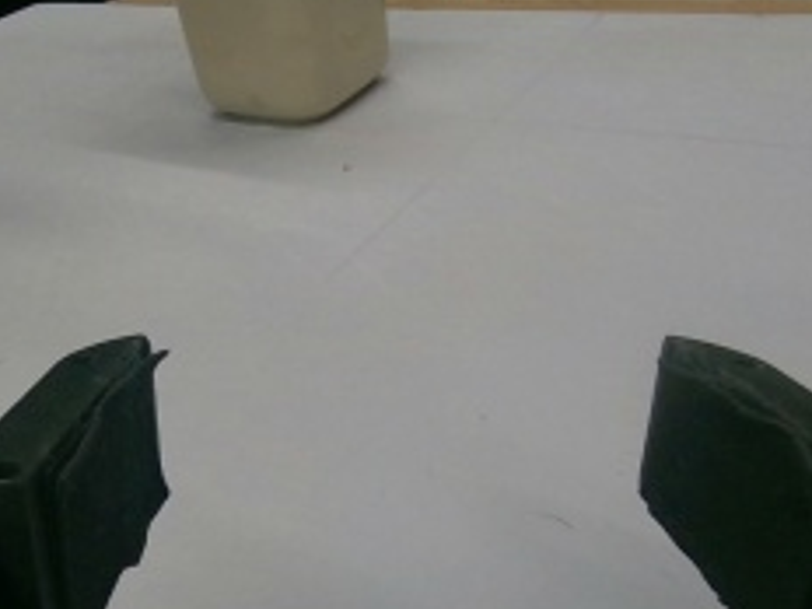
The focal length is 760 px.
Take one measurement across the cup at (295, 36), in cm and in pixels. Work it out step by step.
Real size ≈ 9.7 cm
Opposite edges: (187, 36), (386, 36)
Size in the image = 386 - 187 = 199 px
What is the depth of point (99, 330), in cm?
25.6
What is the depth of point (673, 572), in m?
0.15
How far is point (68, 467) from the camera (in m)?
0.08
